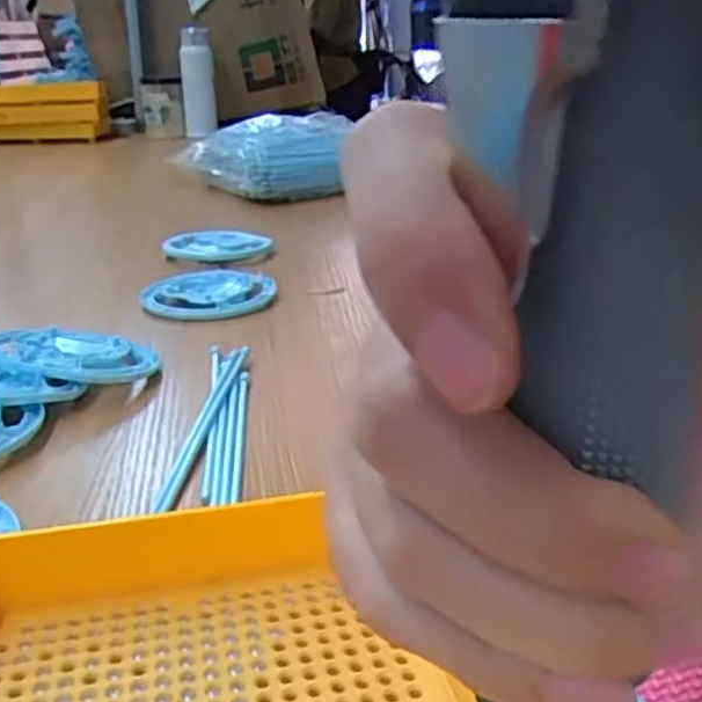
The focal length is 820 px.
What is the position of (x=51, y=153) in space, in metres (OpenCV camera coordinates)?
(-0.588, -0.388, 1.607)

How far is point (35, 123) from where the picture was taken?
165.9cm

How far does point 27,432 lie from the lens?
424mm

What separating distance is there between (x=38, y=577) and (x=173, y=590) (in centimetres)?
4.4

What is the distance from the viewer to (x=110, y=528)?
0.886 feet

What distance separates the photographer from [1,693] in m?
0.239

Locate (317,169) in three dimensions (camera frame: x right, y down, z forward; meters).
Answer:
(-0.045, -0.247, 1.116)

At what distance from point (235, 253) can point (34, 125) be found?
109.7 cm

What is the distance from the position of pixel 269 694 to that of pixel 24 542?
0.095 m

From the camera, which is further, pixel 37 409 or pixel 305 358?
pixel 305 358

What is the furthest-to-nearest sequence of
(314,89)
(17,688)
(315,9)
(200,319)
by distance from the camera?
(315,9), (314,89), (200,319), (17,688)

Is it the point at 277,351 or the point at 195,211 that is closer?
the point at 277,351

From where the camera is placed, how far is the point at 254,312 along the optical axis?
24.79 inches

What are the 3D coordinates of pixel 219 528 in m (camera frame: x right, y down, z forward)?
(-0.045, 0.060, 0.279)

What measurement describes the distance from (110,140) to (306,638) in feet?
5.295

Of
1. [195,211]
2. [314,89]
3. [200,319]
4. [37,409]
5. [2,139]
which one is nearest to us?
[37,409]

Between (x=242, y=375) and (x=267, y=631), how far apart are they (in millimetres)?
254

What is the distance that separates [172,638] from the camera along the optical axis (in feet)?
0.850

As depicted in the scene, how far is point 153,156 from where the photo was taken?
1697 mm

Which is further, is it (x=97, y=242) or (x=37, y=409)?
(x=97, y=242)

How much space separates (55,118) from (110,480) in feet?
4.758

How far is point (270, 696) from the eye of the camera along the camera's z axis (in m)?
0.235

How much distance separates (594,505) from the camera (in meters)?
0.104
